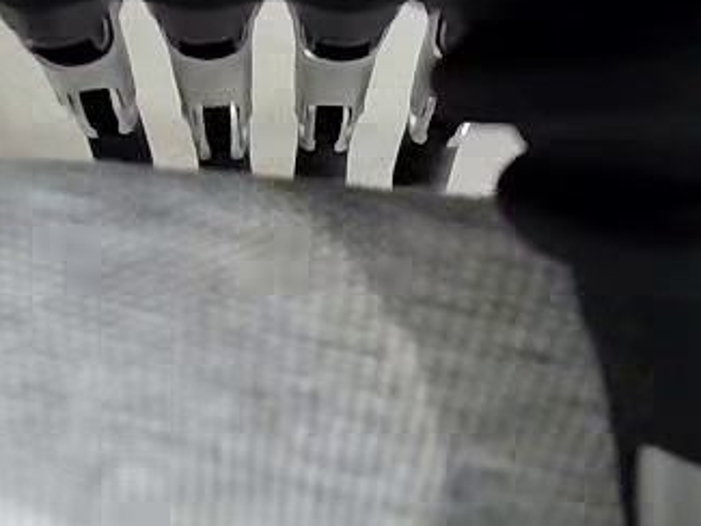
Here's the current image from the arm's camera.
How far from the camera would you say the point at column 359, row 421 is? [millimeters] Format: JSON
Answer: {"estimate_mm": 101}
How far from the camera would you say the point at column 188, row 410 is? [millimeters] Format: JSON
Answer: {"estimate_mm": 102}
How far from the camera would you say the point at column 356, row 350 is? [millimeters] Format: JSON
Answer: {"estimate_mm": 103}
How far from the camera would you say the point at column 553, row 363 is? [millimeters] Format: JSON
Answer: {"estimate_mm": 100}
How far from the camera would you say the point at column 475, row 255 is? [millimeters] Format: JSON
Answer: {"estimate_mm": 105}
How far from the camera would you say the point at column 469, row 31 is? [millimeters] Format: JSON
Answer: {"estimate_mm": 66}
